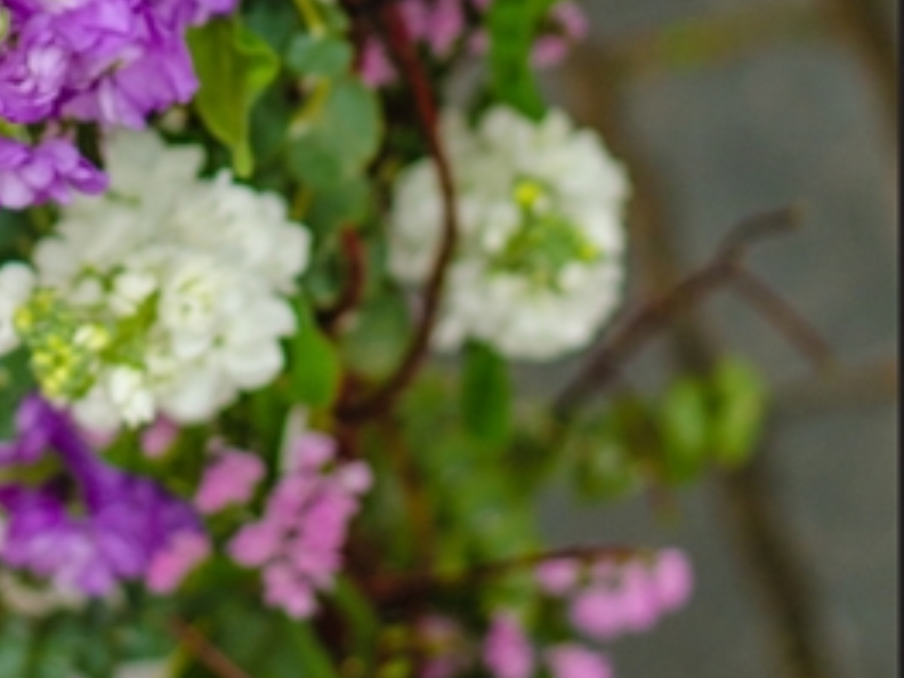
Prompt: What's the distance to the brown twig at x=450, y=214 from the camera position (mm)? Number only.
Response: 925

